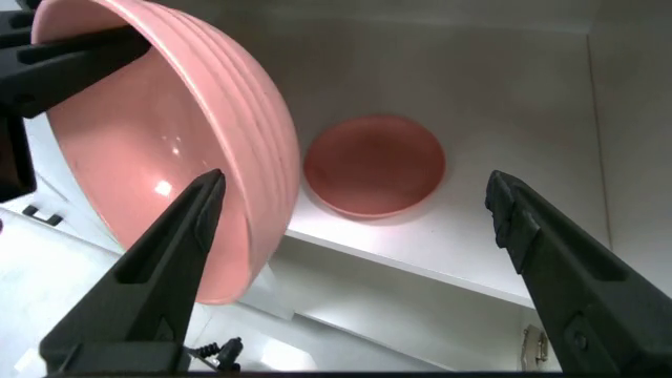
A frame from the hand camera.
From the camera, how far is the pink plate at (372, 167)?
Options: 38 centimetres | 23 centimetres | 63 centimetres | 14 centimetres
38 centimetres
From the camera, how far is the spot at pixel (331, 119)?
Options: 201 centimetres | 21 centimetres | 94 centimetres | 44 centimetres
44 centimetres
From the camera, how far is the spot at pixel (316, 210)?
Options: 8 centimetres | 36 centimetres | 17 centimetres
36 centimetres
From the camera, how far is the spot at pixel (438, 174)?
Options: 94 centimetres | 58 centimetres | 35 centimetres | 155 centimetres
35 centimetres
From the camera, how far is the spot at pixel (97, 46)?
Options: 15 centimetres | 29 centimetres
15 centimetres
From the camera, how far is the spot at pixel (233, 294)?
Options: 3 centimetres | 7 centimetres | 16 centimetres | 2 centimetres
16 centimetres
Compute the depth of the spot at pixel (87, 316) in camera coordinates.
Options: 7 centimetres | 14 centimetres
7 centimetres
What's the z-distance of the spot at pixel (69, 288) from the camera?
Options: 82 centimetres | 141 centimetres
82 centimetres
